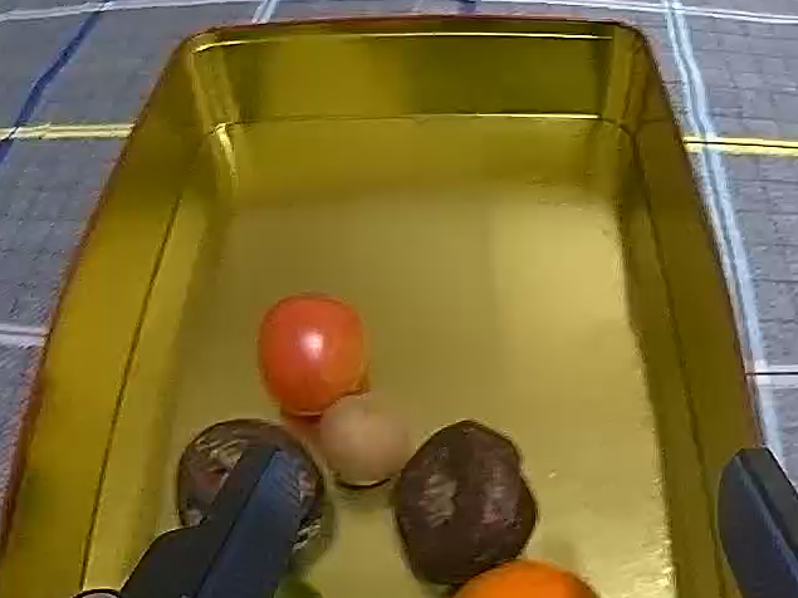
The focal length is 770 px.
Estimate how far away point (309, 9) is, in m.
0.366
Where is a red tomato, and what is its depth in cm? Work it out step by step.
Pixel: (309, 336)
Edges: (312, 294), (312, 416)
Span in pixels = 416 − 294 = 122 px
True span ≈ 3.4 cm
Distance from the camera = focal length × true span ÷ span in pixels = 770 × 3.4 ÷ 122 = 21.5 cm
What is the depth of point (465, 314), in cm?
24.6
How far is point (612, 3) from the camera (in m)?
0.377
